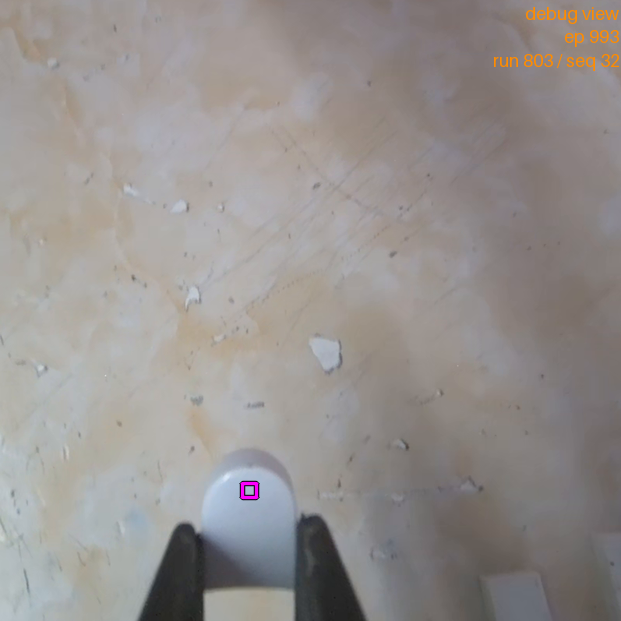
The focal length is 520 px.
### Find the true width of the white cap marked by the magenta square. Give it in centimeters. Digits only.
1.7

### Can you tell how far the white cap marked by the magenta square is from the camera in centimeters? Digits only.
9.0

